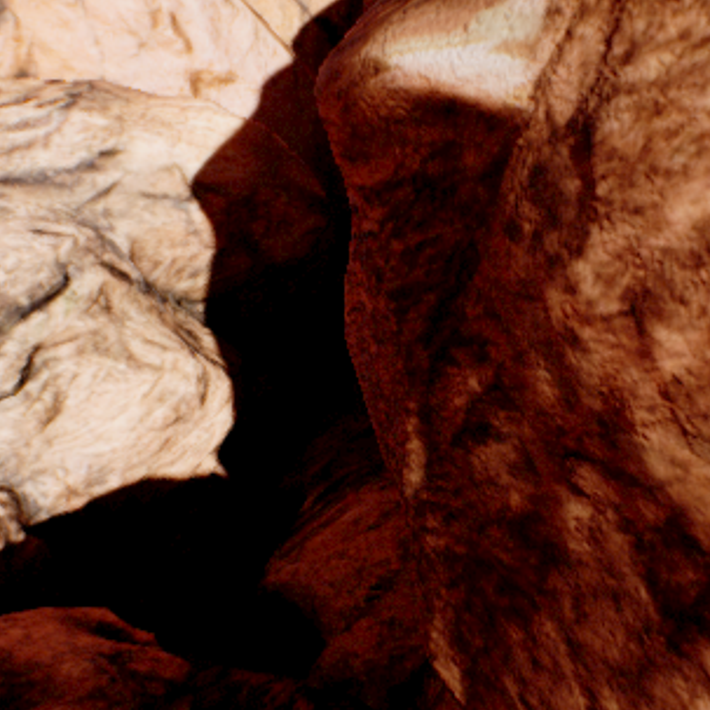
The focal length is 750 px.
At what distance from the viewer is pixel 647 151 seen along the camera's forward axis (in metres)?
4.24

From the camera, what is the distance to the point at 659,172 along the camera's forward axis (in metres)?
4.16

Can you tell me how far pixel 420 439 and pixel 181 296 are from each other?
941cm

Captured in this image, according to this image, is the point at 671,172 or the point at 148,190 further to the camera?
the point at 148,190

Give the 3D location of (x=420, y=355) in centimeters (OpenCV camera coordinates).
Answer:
(63, 1, 669)

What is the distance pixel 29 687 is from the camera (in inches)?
355

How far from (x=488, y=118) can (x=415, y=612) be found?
10.4m

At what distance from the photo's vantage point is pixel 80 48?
1638 centimetres

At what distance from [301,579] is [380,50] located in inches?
452

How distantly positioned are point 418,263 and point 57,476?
8.74 meters

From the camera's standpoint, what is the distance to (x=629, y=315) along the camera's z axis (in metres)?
4.27

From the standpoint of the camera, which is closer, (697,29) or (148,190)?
(697,29)

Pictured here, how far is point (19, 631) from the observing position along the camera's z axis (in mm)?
10120

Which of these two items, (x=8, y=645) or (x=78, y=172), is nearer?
(x=8, y=645)

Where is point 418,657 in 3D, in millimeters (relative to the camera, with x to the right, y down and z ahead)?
(1201, 5406, 13209)

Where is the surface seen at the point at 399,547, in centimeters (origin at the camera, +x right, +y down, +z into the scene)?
(93, 366, 1415)

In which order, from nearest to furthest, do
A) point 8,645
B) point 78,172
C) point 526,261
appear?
point 526,261 < point 8,645 < point 78,172

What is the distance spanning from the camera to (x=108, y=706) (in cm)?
904

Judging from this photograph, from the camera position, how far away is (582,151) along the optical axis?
4.60 metres

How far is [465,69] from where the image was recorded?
541 centimetres

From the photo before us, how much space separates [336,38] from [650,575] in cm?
2405

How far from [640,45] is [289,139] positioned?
1429 cm

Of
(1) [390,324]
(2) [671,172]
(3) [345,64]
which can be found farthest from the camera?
(1) [390,324]
